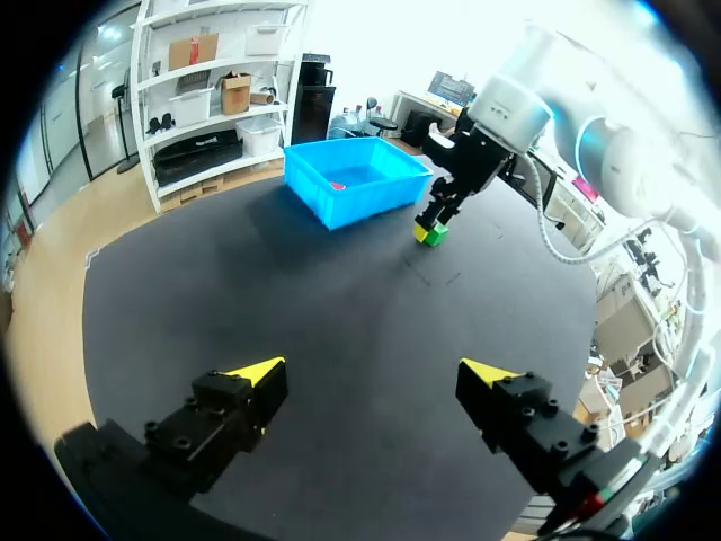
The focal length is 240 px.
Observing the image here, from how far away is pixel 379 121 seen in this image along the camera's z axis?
2.007m

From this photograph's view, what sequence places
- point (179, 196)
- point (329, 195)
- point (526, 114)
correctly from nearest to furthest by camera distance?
point (526, 114), point (329, 195), point (179, 196)

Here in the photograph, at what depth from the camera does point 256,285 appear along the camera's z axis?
0.259 meters

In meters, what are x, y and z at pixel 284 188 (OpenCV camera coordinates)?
(-0.155, -0.155, 0.385)

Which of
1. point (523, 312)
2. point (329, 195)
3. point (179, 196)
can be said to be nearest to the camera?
point (329, 195)

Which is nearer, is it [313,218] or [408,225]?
[313,218]

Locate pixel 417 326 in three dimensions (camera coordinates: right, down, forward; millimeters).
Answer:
(55, 61, 277)

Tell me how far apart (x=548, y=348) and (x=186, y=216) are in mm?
637

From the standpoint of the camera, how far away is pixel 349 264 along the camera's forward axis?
0.313 metres

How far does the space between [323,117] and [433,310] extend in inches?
79.99

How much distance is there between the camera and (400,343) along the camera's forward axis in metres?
0.259

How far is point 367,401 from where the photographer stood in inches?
8.27

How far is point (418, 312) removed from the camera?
11.41 inches

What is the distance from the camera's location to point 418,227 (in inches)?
13.71

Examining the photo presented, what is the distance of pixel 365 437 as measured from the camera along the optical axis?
186 mm

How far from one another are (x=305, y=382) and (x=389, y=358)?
91 mm

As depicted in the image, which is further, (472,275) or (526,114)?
(472,275)

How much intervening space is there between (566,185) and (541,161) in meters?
0.890

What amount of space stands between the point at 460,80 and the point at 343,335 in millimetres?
3278

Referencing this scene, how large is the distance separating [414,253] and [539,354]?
10.31 inches

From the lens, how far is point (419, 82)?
2.164 metres

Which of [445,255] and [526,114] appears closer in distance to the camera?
[526,114]

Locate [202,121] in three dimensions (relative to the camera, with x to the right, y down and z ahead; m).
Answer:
(-1.051, -0.961, 0.952)
